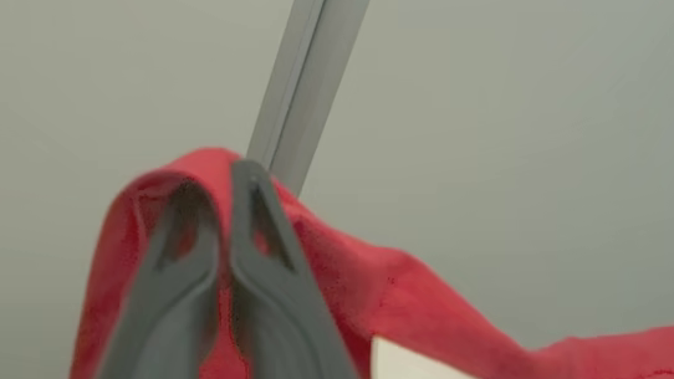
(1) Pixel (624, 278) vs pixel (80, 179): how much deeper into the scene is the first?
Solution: 42.1 centimetres.
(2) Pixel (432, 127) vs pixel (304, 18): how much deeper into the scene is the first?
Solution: 11.9 centimetres.
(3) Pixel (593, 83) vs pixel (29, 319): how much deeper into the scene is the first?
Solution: 19.2 centimetres.
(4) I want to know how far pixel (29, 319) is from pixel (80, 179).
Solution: 14.4 centimetres.
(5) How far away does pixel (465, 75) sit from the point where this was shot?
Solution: 63.3 centimetres.
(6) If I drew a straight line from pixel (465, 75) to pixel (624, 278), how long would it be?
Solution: 44.5 centimetres.
